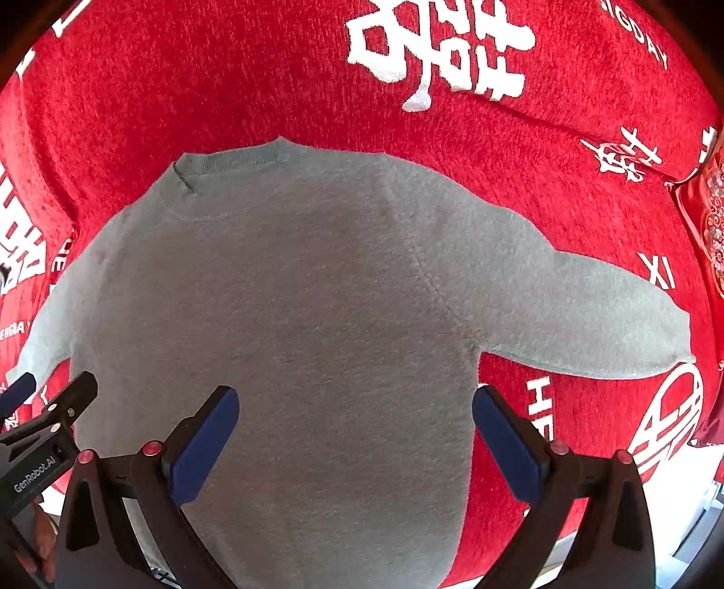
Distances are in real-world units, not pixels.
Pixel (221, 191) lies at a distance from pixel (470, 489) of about 13 in.
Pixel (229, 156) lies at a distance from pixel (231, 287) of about 6 in.
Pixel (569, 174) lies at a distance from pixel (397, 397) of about 13 in.
